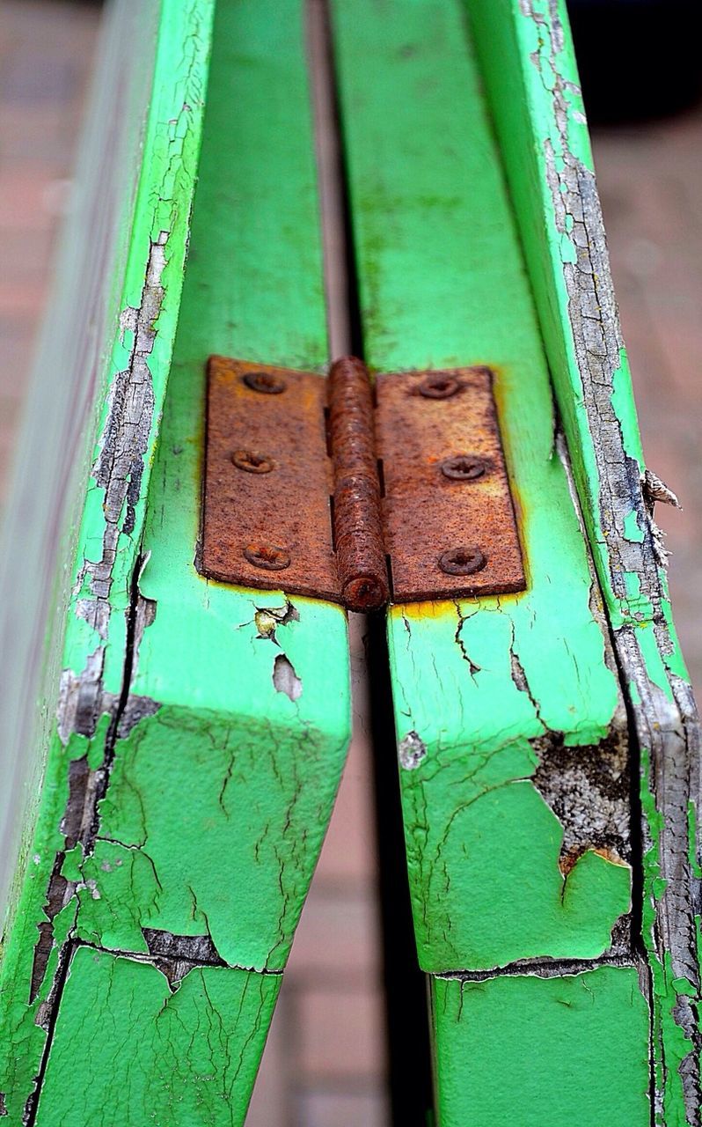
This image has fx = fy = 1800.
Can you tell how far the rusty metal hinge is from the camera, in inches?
16.4
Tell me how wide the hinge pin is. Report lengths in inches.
0.4
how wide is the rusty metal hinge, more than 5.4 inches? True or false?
False
